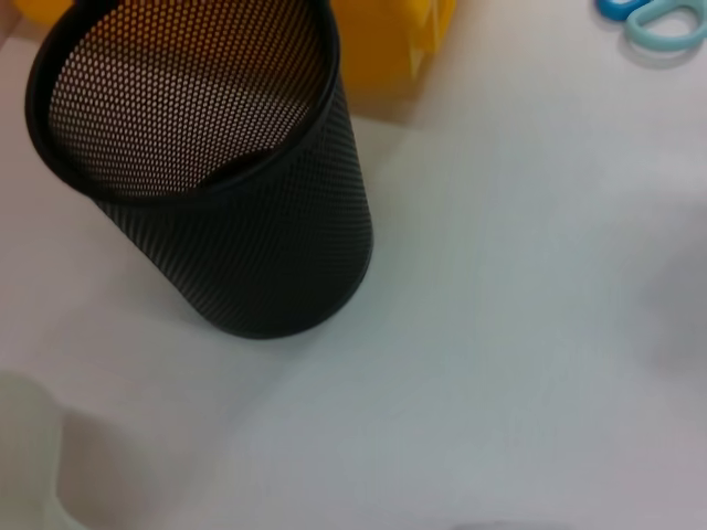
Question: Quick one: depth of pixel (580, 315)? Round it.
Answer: 24 centimeters.

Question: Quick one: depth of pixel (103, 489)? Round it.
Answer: 23 centimeters.

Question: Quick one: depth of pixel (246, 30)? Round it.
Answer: 21 centimeters.

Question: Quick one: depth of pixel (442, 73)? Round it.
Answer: 29 centimeters.

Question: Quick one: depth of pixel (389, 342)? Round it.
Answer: 24 centimeters.

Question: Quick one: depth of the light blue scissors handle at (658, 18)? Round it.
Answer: 29 centimeters.

